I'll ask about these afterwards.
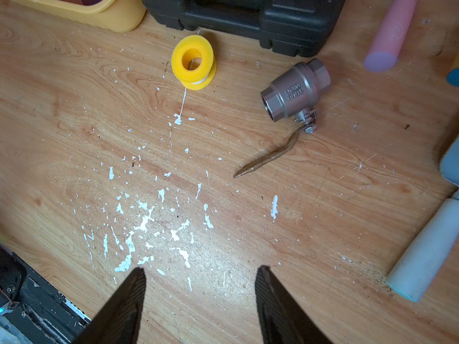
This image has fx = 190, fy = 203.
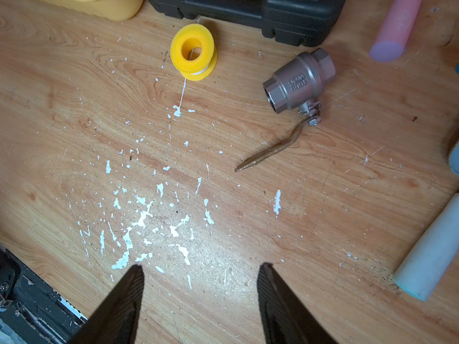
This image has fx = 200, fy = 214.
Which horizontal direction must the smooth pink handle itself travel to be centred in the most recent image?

left

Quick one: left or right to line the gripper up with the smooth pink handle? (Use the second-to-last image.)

right

